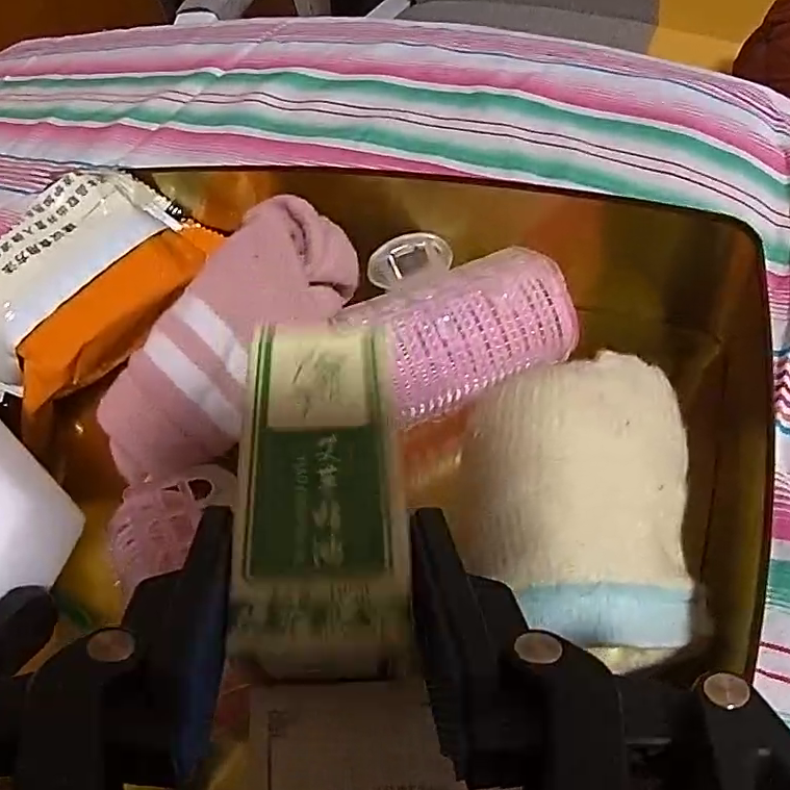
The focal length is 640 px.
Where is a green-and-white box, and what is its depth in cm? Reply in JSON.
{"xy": [322, 489], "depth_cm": 10.6}
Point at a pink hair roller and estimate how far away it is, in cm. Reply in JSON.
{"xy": [476, 325], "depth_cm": 16.9}
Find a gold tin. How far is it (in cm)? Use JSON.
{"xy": [754, 355], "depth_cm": 13.1}
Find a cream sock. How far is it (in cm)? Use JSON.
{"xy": [581, 470], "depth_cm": 12.4}
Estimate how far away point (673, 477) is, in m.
0.12
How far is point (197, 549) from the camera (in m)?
0.10
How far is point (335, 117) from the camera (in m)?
0.32
